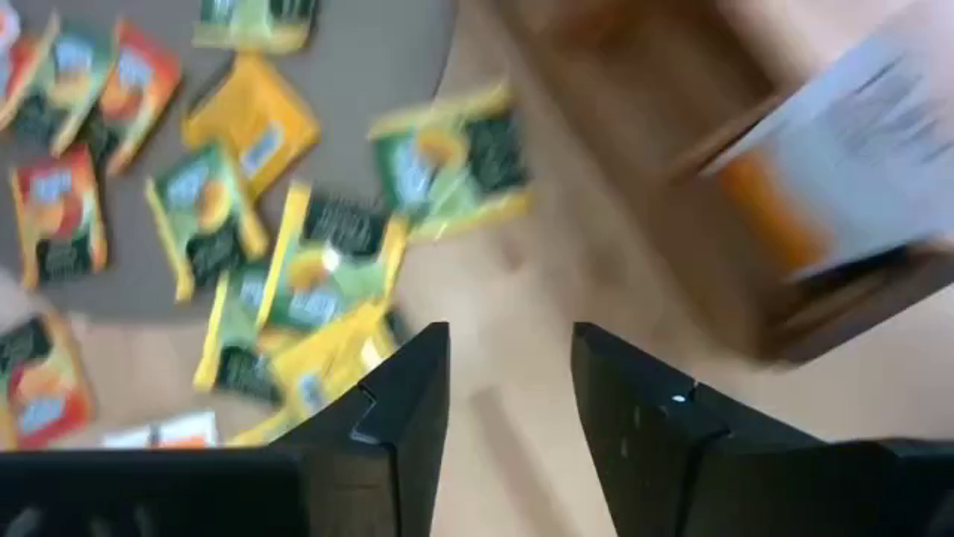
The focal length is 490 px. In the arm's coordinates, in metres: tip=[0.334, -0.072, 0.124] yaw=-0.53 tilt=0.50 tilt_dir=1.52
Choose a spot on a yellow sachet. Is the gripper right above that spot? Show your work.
Yellow sachet: pixel (254, 114)
Going straight down, the gripper lands at: (563, 327)
Gap right in the picture: about -0.170 m
Gap up in the picture: about 0.117 m
Picture right, in the arm's axes = (cos(yaw), sin(yaw)) = (cos(-0.53), sin(-0.53)) = (0.863, -0.506)
Picture up, in the arm's axes = (-sin(yaw), cos(yaw)) = (0.506, 0.863)
Move = gap right * picture right + gap up * picture up = -0.170 * (0.863, -0.506) + 0.117 * (0.506, 0.863) = (-0.088, 0.187) m
New position = tip + move = (0.334, -0.072) + (-0.088, 0.187) = (0.246, 0.115) m
Distance to move = sqrt((-0.088)^2 + 0.187^2) = 0.207 m
Lined up (within 0.02 m)? 0.207 >= 0.02, so no
